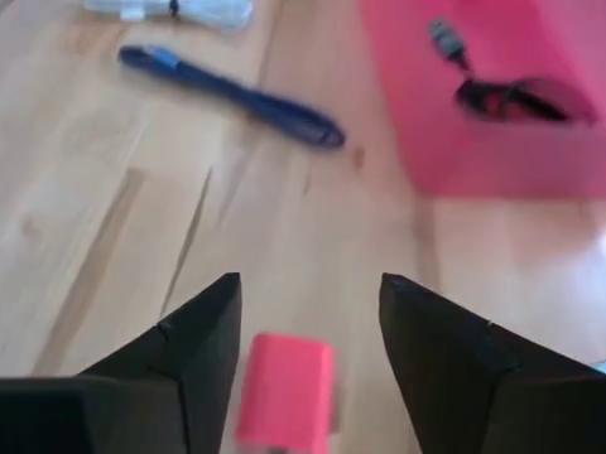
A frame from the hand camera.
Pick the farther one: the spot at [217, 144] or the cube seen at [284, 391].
the spot at [217, 144]
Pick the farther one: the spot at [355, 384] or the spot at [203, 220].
the spot at [203, 220]
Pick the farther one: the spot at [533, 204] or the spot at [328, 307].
the spot at [533, 204]
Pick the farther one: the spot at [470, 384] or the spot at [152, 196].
the spot at [152, 196]
